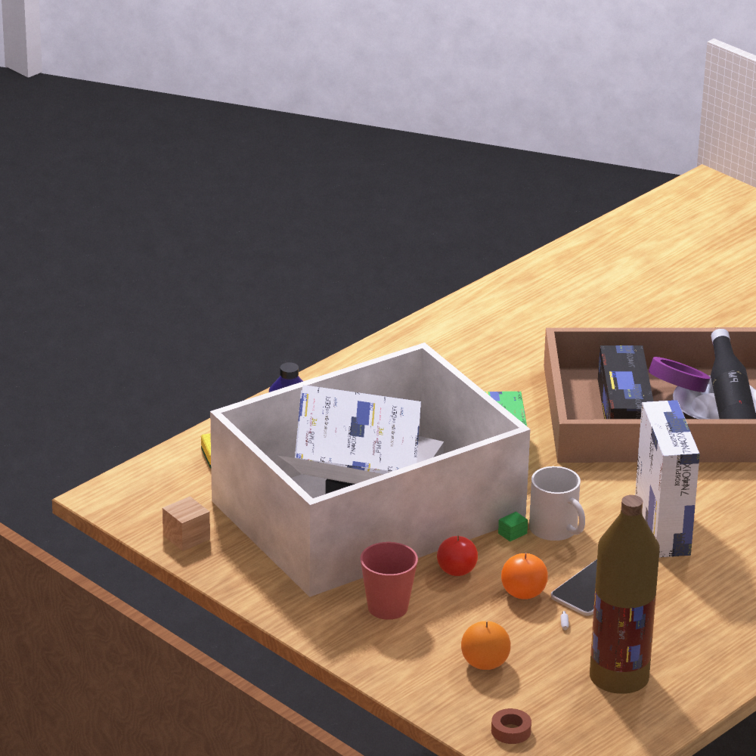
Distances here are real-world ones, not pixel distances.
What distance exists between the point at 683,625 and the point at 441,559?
383mm

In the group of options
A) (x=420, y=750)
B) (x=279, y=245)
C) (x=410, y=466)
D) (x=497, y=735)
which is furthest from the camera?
(x=279, y=245)

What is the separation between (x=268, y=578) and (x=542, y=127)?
281.0 cm

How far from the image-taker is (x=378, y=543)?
14.914ft

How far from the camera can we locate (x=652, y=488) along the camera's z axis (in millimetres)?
4669

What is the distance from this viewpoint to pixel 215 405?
628.1 cm

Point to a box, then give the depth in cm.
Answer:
(623, 382), 498.3 cm

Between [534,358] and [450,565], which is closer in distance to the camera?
[450,565]

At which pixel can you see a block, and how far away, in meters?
[512,526], 4.701 meters

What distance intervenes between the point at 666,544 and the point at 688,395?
1.504 ft

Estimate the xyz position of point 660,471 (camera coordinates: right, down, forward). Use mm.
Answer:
(432, 143, 4608)

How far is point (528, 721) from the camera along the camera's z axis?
430.6 cm

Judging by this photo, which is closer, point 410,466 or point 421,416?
point 410,466

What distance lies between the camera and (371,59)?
7.27 meters

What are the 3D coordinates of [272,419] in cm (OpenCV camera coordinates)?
(-16.7, 6.5, 476.9)

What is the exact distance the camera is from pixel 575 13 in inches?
277.18

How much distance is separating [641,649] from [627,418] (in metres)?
0.65

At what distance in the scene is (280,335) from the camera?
6524 millimetres

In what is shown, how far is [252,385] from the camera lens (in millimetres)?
6348
